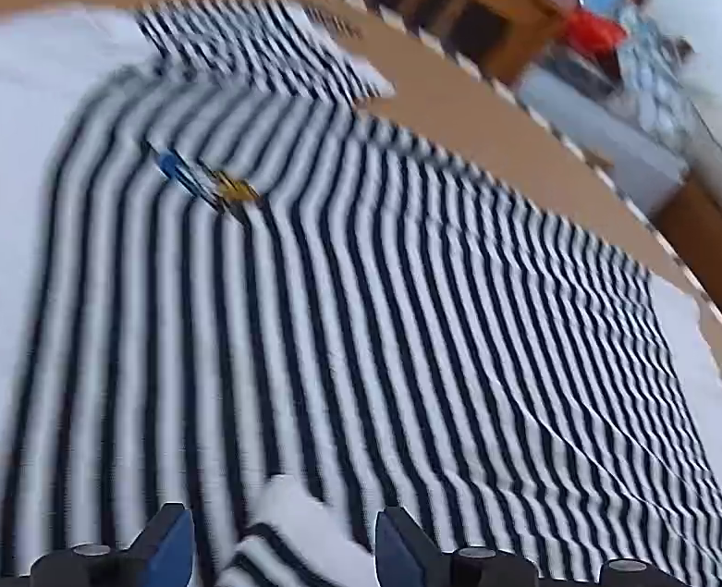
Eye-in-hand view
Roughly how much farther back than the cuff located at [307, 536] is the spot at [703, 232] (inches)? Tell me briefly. The spot at [703, 232] is farther by 46.1 inches.
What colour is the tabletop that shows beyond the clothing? Tan or light brown.
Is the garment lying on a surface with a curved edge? Yes, it is.
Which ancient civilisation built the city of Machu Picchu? The Inca civilisation built Machu Picchu.
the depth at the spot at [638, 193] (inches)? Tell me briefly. Estimated at 55.4 inches.
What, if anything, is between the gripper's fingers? A piece of the striped fabric is between the gripper's fingers.
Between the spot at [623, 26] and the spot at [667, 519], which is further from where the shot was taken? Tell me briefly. The spot at [623, 26].
